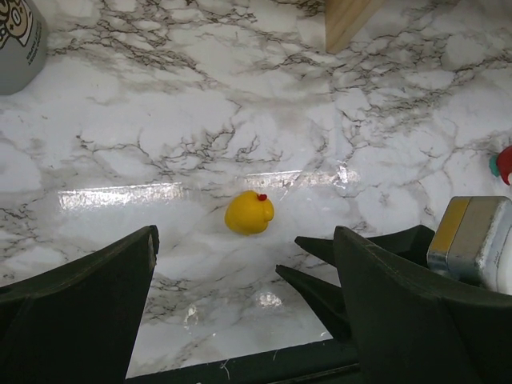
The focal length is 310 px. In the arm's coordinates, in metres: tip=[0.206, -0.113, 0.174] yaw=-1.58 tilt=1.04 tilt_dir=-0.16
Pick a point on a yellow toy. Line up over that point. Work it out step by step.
Yellow toy: at (250, 212)
Where the gripper would land: (209, 239)
Gap right in the picture ≈ 0.028 m
Gap up in the picture ≈ 0.022 m
Picture right, in the arm's axes = (cos(yaw), sin(yaw)) = (cos(-1.58), sin(-1.58)) = (-0.009, -1.000)
Picture up, in the arm's axes = (-sin(yaw), cos(yaw)) = (1.000, -0.009)
Move = gap right × picture right + gap up × picture up = 0.028 × (-0.009, -1.000) + 0.022 × (1.000, -0.009) = (0.022, -0.028) m
Goal = tip + move = (0.206, -0.113) + (0.022, -0.028) = (0.228, -0.141) m
Distance to move = √(0.022² + (-0.028)²) = 0.036 m
Lined up before the move (within 0.02 m)? 0.036 ≥ 0.02, so no
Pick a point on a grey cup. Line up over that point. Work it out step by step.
Grey cup: at (24, 30)
Where the gripper would land: (209, 239)
Gap right in the picture ≈ -0.155 m
Gap up in the picture ≈ 0.163 m
Picture right, in the arm's axes = (cos(yaw), sin(yaw)) = (cos(-1.58), sin(-1.58)) = (-0.009, -1.000)
Picture up, in the arm's axes = (-sin(yaw), cos(yaw)) = (1.000, -0.009)
Move = gap right × picture right + gap up × picture up = -0.155 × (-0.009, -1.000) + 0.163 × (1.000, -0.009) = (0.164, 0.154) m
Goal = tip + move = (0.206, -0.113) + (0.164, 0.154) = (0.370, 0.041) m
Distance to move = √(0.164² + 0.154²) = 0.225 m
Lined up before the move (within 0.02 m)? 0.225 ≥ 0.02, so no
